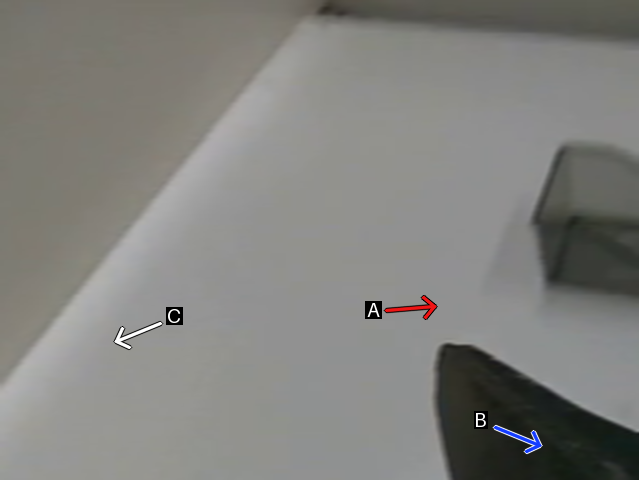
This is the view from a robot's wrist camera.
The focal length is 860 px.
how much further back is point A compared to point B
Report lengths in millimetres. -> 527 mm
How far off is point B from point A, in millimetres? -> 531 mm
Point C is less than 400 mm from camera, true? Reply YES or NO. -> NO
